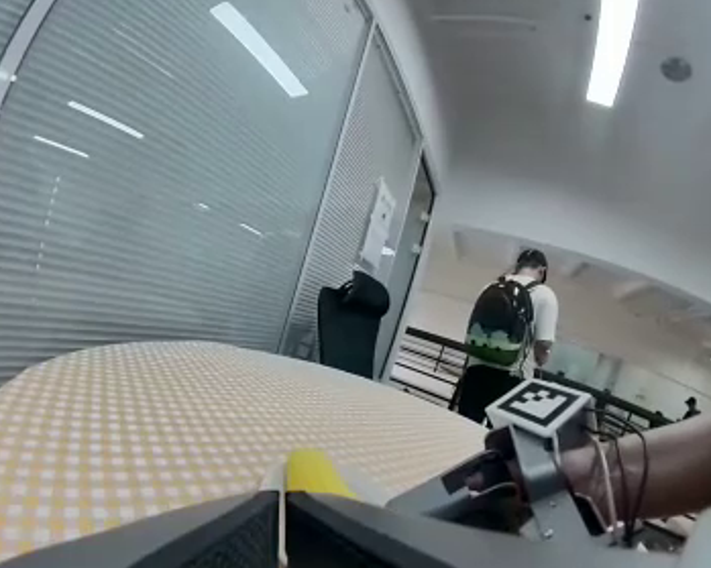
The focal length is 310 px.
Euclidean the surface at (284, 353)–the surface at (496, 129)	3156 mm
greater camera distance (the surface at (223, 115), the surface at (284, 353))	the surface at (284, 353)
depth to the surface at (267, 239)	1017 mm
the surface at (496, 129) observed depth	3094 mm
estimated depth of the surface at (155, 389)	345 mm
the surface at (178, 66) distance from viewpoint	597 mm
